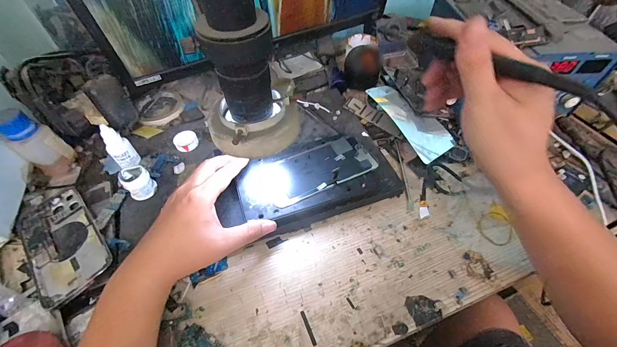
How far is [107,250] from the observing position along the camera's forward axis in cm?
33.5

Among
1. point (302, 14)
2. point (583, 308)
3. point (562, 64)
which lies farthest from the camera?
point (302, 14)

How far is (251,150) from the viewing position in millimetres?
273

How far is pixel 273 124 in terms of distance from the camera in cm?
27.7

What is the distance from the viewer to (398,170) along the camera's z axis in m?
0.43

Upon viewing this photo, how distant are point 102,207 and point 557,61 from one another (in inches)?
25.24

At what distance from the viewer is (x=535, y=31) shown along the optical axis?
0.38 metres

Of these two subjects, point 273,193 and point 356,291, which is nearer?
point 356,291

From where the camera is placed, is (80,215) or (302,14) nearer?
(80,215)

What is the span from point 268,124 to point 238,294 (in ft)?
0.66

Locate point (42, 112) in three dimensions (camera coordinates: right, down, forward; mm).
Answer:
(-365, -84, 387)

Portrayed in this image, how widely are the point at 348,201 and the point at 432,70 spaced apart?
183 millimetres

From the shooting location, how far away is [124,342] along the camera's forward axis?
0.814 feet

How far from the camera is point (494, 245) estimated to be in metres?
0.36

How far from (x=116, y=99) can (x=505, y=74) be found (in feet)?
1.48

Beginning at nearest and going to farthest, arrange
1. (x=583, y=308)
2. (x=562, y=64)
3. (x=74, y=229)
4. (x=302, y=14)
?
(x=583, y=308)
(x=74, y=229)
(x=562, y=64)
(x=302, y=14)

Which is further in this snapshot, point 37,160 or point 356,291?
point 37,160

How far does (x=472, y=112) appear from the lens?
234 mm

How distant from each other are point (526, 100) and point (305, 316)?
0.29m

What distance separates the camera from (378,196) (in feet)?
1.25

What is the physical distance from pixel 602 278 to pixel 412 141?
0.823 feet

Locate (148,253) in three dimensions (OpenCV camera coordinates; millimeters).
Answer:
(-162, 81, 286)

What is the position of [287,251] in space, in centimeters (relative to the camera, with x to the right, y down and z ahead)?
(-2.7, 10.0, 36.3)
